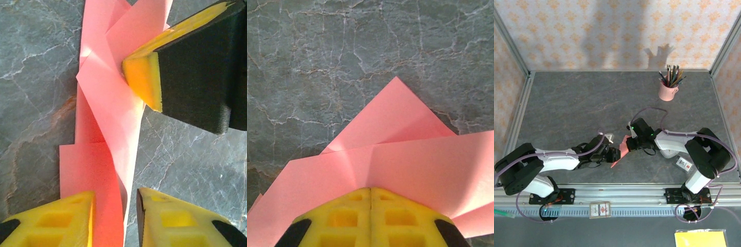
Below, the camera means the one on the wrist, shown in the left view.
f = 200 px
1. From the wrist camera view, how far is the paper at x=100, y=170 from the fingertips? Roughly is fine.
Approximately 1 in.
